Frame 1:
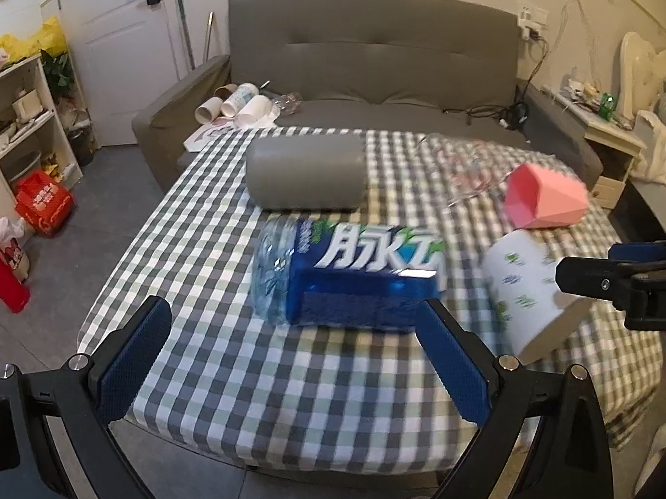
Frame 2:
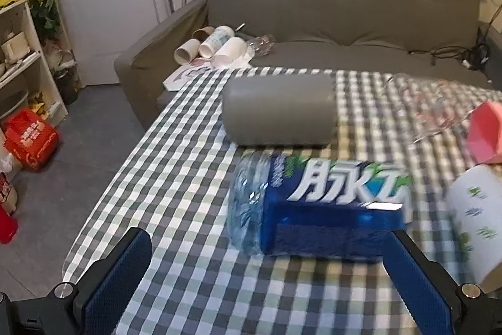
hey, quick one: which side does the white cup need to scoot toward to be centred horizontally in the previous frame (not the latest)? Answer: left
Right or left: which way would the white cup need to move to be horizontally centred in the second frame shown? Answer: left
